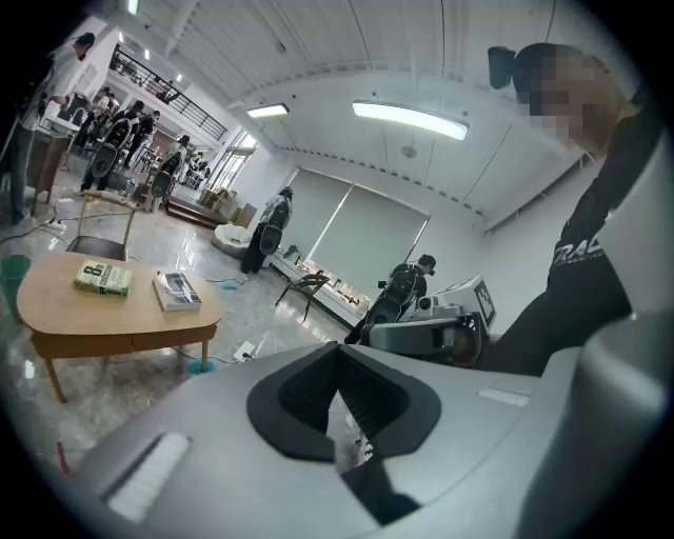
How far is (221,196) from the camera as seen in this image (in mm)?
4013

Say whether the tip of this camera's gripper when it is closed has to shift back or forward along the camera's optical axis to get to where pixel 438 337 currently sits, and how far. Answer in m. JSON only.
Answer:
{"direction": "forward", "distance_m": 0.028}

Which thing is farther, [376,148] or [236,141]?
[236,141]

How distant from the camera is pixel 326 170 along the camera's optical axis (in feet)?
11.44

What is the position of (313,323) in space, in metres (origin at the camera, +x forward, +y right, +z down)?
(2.333, -0.343, 0.877)

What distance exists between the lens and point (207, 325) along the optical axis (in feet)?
2.01

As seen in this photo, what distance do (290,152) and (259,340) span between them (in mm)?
4794

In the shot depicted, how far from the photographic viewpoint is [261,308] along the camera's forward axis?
73.87 inches

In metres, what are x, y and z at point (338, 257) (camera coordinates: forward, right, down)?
(3.312, 0.059, -0.193)

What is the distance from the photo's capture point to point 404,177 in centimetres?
268.1

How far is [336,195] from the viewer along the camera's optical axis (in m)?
3.50

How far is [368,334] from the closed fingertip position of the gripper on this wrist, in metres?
0.04

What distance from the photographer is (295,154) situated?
382.8 centimetres

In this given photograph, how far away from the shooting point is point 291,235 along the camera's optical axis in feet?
12.32

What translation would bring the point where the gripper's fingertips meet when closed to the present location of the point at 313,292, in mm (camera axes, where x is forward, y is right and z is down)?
(2237, -345, 332)

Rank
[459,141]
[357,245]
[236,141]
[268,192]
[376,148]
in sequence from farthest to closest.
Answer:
1. [236,141]
2. [268,192]
3. [357,245]
4. [376,148]
5. [459,141]

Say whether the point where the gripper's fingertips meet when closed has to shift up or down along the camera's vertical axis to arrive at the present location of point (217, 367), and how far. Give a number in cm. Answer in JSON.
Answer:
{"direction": "down", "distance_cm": 64.1}

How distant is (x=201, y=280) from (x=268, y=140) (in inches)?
188.72

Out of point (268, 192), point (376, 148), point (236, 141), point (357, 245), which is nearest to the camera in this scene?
point (376, 148)

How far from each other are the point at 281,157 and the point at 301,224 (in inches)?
93.23

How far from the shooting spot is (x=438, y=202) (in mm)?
2561

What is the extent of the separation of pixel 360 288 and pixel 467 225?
235.6cm

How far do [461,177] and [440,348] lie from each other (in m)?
2.79

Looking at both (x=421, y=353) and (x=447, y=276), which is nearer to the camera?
(x=421, y=353)

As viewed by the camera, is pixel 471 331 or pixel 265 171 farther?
pixel 265 171

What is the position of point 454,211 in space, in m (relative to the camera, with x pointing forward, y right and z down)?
(2.459, 2.204, -1.033)

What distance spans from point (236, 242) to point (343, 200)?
246.7 centimetres
